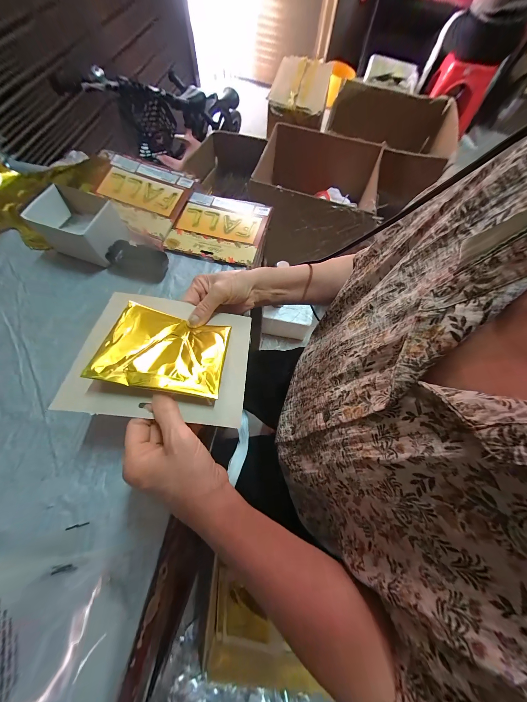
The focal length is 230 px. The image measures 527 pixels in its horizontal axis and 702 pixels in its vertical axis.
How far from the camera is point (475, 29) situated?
1.501 meters

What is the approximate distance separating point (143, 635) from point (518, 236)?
0.497m

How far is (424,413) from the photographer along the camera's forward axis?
170mm

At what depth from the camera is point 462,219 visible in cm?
20.2

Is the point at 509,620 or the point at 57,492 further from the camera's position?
the point at 57,492

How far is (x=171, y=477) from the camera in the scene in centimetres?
19.4

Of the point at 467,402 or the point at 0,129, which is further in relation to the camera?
the point at 0,129

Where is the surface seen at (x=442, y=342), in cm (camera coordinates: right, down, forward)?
(13.1, -0.6, 16.6)

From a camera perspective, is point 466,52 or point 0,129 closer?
point 0,129

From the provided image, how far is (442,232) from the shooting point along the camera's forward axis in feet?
0.705

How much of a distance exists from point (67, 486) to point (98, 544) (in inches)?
3.45

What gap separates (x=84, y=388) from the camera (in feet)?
0.786

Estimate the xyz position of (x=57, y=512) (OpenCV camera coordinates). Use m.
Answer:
(-0.270, 0.213, 0.297)

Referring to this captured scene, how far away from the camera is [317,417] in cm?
28.2

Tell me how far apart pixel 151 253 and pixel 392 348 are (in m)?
0.443

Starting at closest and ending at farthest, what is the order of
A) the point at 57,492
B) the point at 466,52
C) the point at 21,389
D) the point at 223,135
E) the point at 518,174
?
1. the point at 518,174
2. the point at 57,492
3. the point at 21,389
4. the point at 223,135
5. the point at 466,52

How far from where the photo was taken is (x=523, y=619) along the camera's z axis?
0.118 m

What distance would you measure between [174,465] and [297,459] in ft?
0.620

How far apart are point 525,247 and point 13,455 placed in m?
0.590

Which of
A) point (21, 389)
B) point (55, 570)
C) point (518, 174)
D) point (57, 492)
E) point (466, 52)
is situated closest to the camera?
point (518, 174)

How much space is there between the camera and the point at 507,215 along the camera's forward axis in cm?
17.4

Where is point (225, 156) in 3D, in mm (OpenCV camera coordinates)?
(-207, -1071, 1243)

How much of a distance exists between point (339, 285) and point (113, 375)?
1.165 ft
